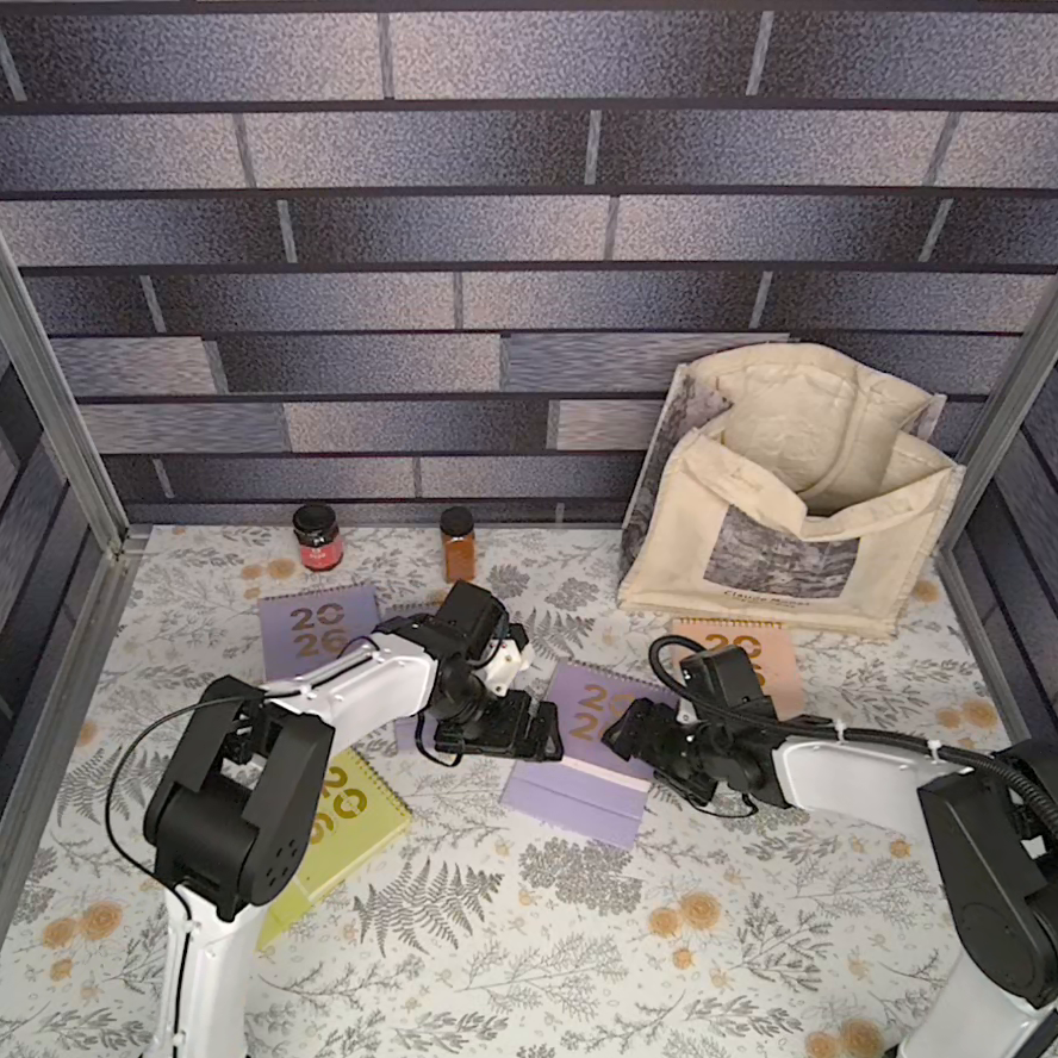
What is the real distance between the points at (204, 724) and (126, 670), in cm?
57.7
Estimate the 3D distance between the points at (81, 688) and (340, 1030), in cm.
55.0
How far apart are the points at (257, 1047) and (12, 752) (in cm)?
47.3
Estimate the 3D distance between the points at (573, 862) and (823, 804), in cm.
33.2
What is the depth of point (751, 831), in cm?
94.8
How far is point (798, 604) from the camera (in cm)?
107.9
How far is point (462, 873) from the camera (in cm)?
91.5
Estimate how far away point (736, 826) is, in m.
0.954
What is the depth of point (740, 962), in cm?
85.9
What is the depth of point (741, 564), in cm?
103.8
